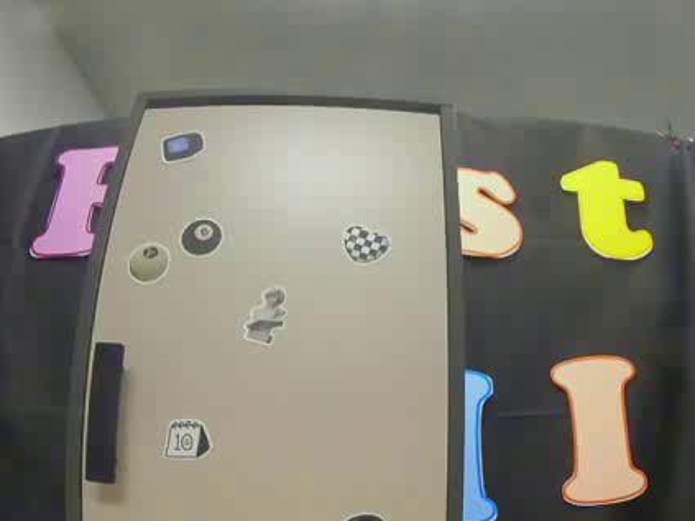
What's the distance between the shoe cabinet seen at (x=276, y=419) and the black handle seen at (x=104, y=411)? ~17.1cm
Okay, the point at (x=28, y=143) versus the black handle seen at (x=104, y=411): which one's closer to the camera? The black handle seen at (x=104, y=411)
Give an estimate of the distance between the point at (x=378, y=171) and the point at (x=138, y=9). ~295.9cm
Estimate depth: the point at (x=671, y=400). ~92.9cm
